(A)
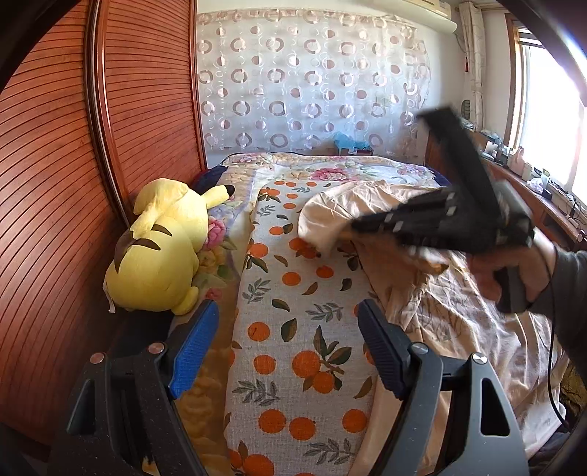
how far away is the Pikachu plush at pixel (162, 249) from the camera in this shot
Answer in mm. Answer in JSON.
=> {"result_mm": 425}
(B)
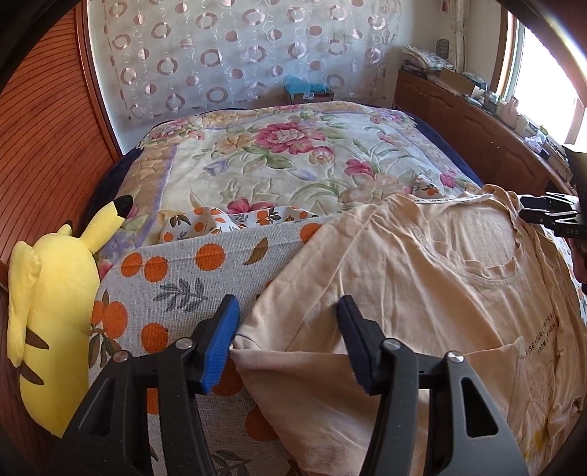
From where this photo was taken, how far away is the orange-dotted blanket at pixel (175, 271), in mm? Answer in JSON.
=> {"result_mm": 140}
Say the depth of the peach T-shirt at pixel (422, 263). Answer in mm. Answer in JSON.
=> {"result_mm": 136}
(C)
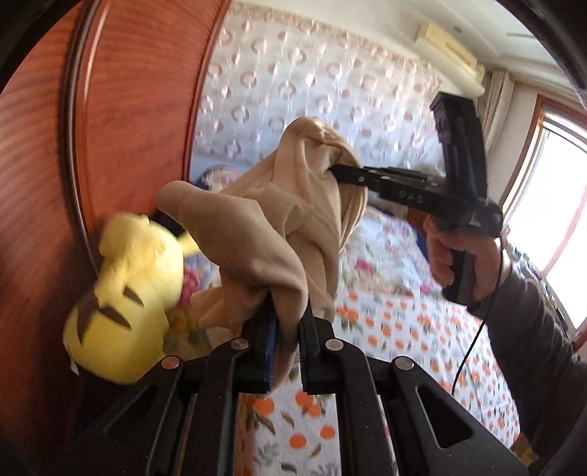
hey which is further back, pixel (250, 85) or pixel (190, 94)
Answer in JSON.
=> {"result": "pixel (250, 85)"}
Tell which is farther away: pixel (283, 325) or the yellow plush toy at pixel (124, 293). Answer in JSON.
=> {"result": "yellow plush toy at pixel (124, 293)"}
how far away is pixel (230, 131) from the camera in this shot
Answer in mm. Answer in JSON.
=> {"result_mm": 1731}
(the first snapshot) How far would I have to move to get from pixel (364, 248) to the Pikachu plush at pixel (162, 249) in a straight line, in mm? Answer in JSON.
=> {"result_mm": 389}
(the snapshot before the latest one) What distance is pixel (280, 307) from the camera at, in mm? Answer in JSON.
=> {"result_mm": 123}
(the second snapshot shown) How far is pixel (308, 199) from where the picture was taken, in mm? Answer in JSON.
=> {"result_mm": 555}
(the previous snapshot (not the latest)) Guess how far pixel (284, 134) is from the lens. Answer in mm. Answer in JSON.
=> {"result_mm": 771}
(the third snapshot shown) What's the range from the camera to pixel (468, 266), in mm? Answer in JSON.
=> {"result_mm": 191}
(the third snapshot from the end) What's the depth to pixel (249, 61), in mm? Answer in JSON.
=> {"result_mm": 1440}
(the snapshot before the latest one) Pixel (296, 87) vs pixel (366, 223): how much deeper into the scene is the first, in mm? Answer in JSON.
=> {"result_mm": 1204}
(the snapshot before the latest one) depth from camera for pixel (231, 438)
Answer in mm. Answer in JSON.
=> {"result_mm": 82}
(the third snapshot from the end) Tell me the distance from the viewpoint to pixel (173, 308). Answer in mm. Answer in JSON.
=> {"result_mm": 467}
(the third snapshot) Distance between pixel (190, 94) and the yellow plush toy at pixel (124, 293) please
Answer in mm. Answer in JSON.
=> {"result_mm": 773}
